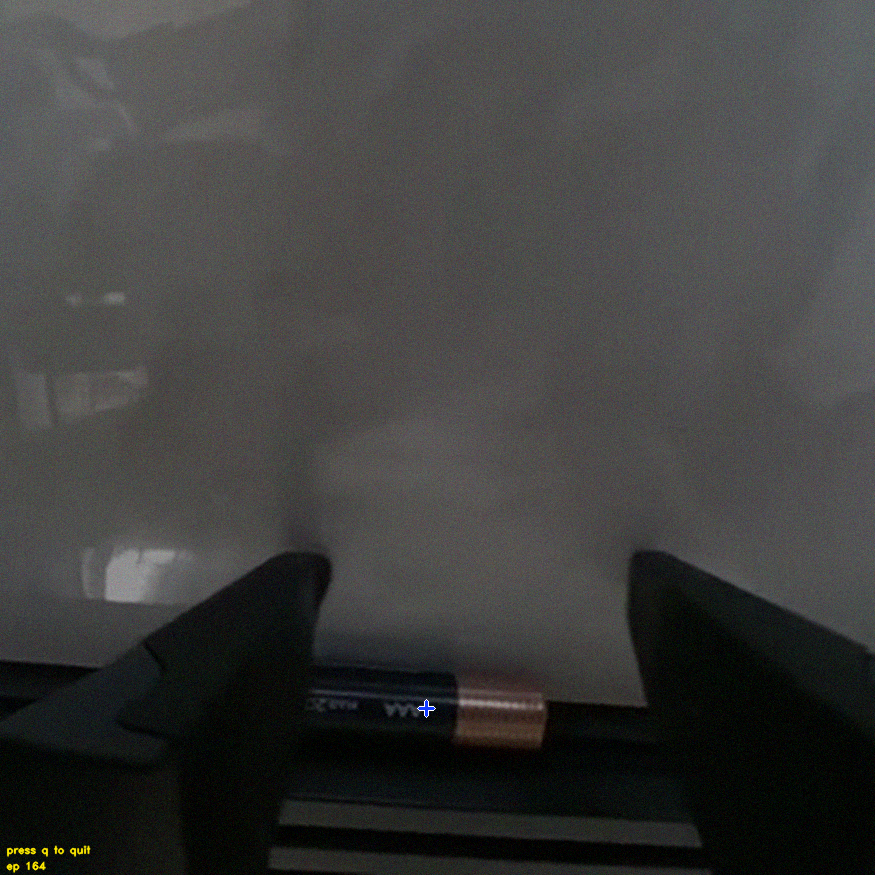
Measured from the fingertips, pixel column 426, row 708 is 20 mm away.
